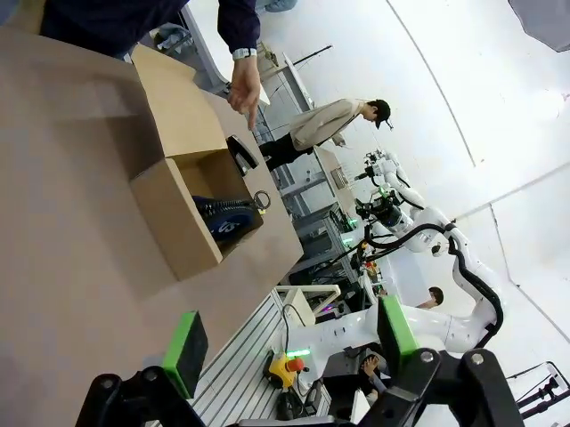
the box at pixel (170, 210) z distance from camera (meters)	0.47
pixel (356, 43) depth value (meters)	3.90
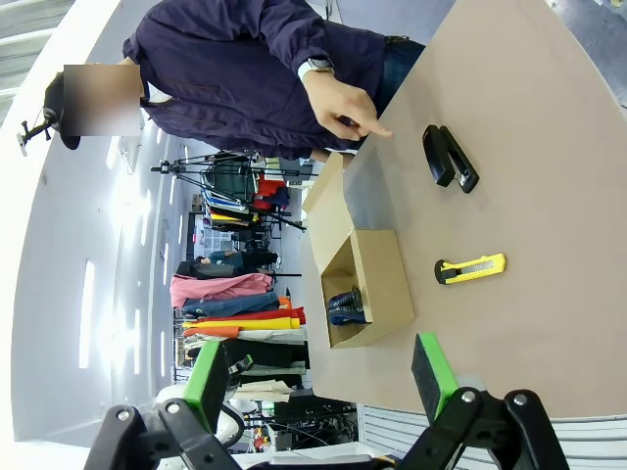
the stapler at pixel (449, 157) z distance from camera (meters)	0.45
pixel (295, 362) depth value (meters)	2.23
